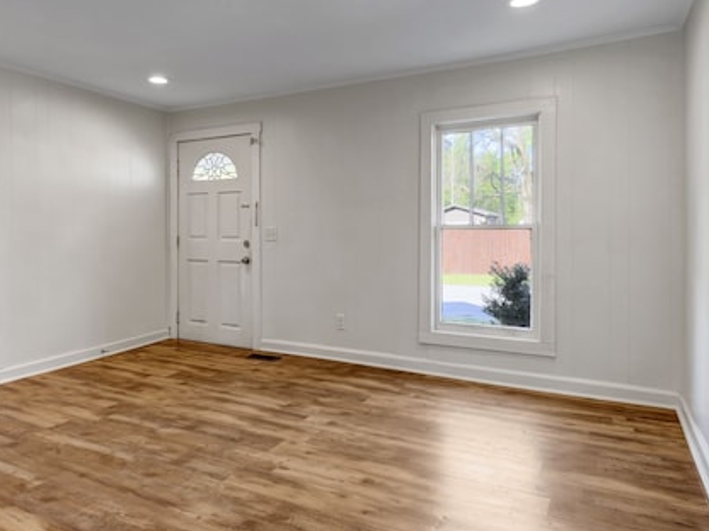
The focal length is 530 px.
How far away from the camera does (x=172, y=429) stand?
3127 mm

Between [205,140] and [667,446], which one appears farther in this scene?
[205,140]

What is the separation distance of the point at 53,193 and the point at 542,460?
13.5 feet

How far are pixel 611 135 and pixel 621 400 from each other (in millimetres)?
1824

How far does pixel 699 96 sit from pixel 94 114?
457 centimetres

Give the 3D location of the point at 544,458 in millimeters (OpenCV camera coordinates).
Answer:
(959, 989, 2947)

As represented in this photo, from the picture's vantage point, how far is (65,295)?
4.45 m

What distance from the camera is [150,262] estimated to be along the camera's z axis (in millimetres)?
5401

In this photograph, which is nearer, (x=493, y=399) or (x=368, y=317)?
(x=493, y=399)

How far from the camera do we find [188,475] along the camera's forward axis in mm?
2550

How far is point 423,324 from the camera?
450cm

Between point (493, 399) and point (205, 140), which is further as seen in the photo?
point (205, 140)

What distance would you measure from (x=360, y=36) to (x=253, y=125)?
1.86 m

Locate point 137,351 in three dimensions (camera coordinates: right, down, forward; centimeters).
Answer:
(-215, 84, 506)

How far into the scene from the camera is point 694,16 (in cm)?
324

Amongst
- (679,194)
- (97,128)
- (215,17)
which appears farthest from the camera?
(97,128)

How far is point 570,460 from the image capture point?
2938 mm

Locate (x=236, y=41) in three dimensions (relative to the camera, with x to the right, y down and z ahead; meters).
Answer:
(-0.84, -1.58, 3.58)

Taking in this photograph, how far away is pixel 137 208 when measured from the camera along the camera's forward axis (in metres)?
5.19

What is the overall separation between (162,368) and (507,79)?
3657 millimetres

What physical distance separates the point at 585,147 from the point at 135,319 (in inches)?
169

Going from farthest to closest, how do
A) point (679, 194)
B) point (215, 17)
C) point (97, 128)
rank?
point (97, 128) > point (679, 194) > point (215, 17)

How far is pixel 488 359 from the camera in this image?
14.2 ft
